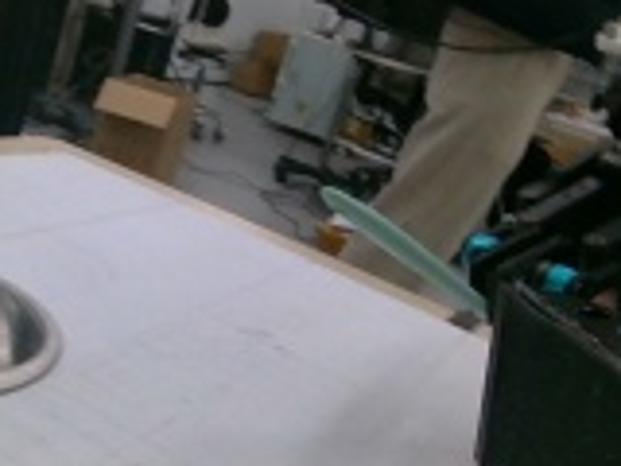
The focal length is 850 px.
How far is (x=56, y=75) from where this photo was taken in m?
3.62

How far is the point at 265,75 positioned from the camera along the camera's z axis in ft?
14.76

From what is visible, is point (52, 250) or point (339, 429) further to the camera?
point (52, 250)

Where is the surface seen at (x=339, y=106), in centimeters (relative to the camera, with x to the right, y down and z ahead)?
(11.2, -59.8, 421.4)

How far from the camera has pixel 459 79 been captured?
1.46m

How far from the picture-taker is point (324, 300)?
0.60 metres

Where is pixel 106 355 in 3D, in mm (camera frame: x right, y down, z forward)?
(-101, 60, 406)

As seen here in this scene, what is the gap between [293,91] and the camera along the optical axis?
428.6 cm

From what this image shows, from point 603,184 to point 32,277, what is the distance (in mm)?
289

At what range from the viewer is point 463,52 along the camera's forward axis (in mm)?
1418

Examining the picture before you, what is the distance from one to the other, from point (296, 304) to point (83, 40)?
3.36 m

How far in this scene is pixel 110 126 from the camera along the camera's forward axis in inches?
119.14

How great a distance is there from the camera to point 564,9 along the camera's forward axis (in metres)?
1.36

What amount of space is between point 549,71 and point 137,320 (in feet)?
3.70

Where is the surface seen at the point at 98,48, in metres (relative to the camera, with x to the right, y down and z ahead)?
(-0.935, -0.816, 3.670)

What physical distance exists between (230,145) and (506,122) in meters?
2.75

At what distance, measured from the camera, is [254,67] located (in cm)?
449.5

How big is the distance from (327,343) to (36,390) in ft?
0.72
